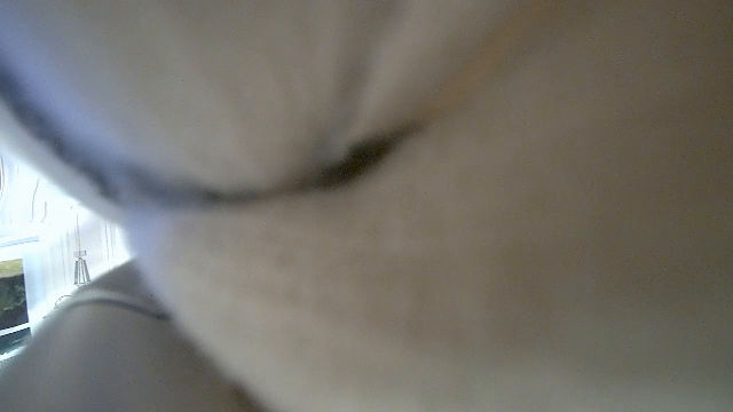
point (89,250) range from camera	55.0 centimeters
measured depth of point (58,232)	51.6 centimeters
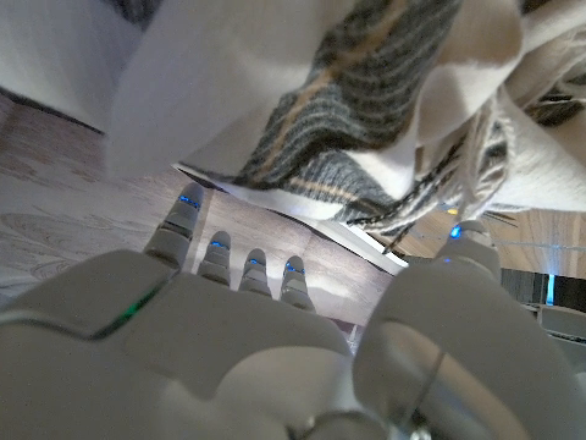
point (479,169) range from camera	12.2 centimeters
measured depth of point (451,121)	11.0 centimeters
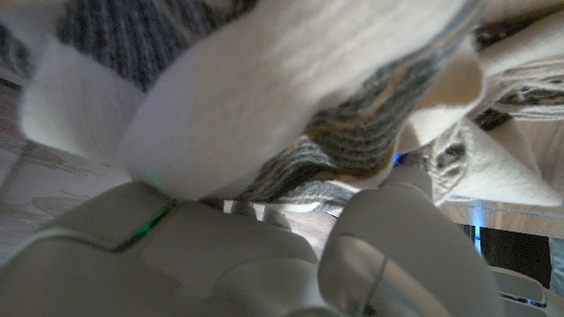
point (491,39) range from camera	12.7 centimeters
measured depth of point (469,211)	48.8 centimeters
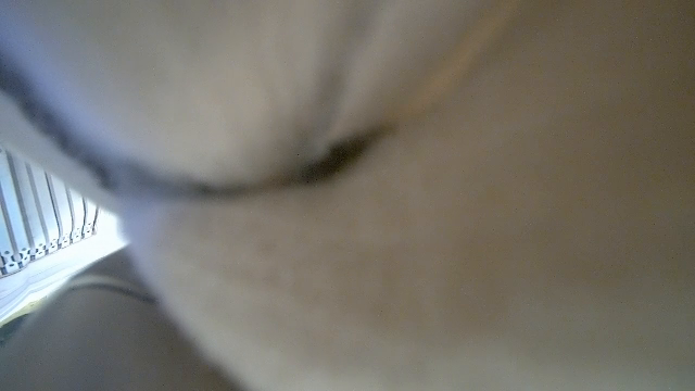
point (84,214) range from camera	34.3 centimeters
measured depth of point (62,276)	39.0 centimeters
